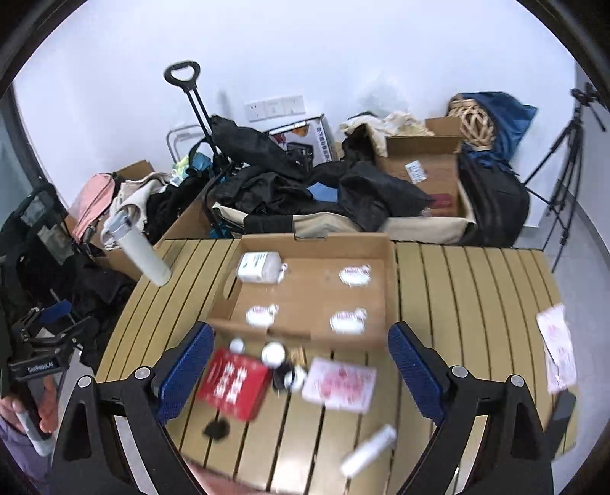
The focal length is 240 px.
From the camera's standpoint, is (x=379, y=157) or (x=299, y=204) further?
(x=299, y=204)

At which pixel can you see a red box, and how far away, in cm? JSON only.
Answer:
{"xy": [235, 383], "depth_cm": 33.2}

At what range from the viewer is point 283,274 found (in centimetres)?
49.9

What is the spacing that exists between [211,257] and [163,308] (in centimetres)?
18.5

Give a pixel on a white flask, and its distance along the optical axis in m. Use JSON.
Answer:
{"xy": [138, 254], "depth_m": 0.465}

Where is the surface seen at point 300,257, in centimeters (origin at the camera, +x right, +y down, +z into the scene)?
(0.0, -0.3, 51.4)

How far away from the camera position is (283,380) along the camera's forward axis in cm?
34.1

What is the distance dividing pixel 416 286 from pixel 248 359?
34.1cm

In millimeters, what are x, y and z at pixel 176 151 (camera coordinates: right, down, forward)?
(-653, -563, 1017)

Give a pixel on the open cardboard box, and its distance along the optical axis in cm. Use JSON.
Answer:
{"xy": [389, 282], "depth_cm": 37.1}

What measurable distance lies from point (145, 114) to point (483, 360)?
1.579m

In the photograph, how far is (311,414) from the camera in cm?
30.8

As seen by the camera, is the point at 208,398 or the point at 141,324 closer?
the point at 208,398

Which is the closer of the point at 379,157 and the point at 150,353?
the point at 150,353

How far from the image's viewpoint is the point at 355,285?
448 mm

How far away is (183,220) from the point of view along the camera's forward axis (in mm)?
754

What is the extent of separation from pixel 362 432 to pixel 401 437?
63mm

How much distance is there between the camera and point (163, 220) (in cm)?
70.8

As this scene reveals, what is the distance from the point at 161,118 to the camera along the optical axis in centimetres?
87.4

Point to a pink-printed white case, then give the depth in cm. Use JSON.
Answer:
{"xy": [339, 384], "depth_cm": 31.8}

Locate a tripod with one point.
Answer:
(568, 152)

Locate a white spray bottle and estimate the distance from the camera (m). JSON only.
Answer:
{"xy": [368, 451], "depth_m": 0.235}

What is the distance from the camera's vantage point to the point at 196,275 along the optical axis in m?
0.552
